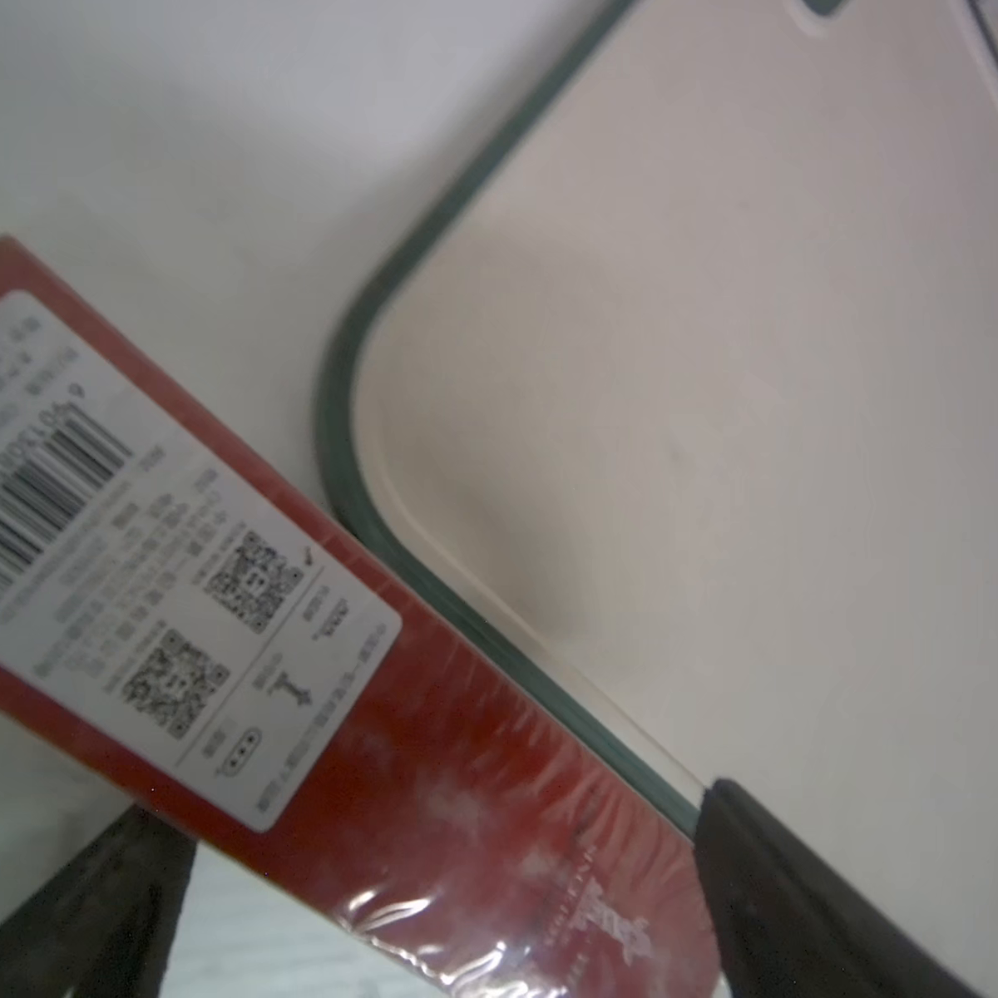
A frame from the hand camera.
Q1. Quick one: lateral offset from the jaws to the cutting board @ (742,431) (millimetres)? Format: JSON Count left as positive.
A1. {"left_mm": -72}

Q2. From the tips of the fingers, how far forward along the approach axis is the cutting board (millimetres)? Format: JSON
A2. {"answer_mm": 68}

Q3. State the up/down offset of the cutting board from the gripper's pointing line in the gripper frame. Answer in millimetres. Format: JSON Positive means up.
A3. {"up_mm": 38}

